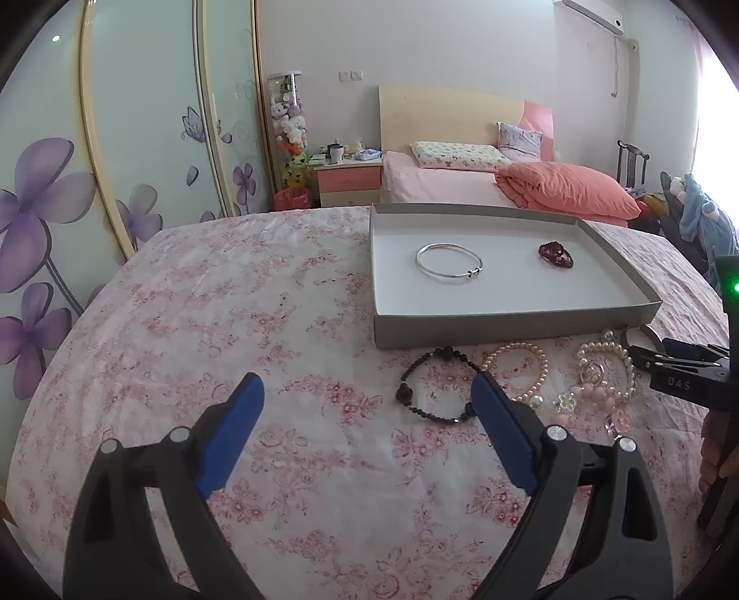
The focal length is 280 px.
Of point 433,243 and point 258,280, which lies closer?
point 258,280

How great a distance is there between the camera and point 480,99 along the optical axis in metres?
1.652

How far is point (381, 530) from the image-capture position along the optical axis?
114mm

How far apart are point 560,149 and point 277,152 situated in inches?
97.66

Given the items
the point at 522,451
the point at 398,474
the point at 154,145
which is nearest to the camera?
the point at 522,451

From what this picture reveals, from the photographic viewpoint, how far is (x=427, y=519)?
0.117 meters

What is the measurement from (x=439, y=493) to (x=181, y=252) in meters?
0.431

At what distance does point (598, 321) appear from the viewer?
195 millimetres

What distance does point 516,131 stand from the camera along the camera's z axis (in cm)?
167.8

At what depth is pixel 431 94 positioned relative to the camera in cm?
165.9

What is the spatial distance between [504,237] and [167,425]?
415mm

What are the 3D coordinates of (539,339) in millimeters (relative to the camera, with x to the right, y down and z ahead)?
(146, 33, 209)

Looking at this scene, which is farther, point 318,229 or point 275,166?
point 275,166

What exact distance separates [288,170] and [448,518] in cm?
217.2

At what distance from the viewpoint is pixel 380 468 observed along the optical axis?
143 mm

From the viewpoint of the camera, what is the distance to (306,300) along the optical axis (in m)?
0.258

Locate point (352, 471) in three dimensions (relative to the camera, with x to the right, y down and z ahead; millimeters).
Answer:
(-9, 98, 142)
